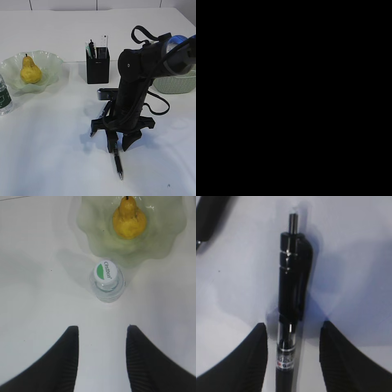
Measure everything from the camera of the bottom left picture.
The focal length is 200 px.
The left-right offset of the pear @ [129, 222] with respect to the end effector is 5.7 cm right.
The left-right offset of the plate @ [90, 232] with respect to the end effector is 2.2 cm left.
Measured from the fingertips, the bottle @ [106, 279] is 14.7 cm away.
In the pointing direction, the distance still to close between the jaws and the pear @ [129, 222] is 31.4 cm.
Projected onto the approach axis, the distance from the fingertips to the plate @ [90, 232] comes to 34.0 cm.
